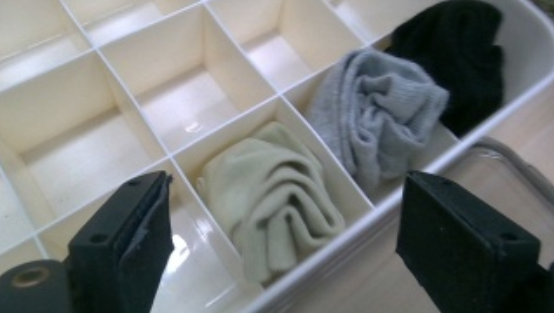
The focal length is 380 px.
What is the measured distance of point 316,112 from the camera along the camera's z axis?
0.590 ft

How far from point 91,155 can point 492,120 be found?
0.18m

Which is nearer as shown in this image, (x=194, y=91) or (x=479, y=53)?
(x=479, y=53)

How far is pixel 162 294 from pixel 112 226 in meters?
0.12

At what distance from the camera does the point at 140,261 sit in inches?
2.90

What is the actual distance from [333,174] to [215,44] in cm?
9.3

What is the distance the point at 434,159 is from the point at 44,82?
182 millimetres

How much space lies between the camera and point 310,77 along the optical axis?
17.9 cm

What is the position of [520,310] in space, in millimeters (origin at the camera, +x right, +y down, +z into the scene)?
(44, 28, 70)

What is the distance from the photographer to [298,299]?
18.2 centimetres

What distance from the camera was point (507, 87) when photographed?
19.6cm

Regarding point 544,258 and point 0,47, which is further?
point 544,258

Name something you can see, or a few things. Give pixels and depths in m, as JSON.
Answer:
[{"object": "organiser", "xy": [526, 58], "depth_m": 0.190}, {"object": "cream sock", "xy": [276, 199], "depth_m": 0.130}, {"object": "grey sock", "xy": [377, 115], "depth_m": 0.161}, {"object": "black sock", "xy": [459, 46], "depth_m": 0.176}]

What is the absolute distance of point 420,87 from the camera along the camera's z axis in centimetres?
15.3

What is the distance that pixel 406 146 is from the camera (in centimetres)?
16.5

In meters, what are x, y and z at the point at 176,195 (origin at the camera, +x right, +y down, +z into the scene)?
(-0.051, 0.020, 0.189)

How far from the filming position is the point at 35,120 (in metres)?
0.17

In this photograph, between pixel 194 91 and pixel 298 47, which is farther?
pixel 298 47
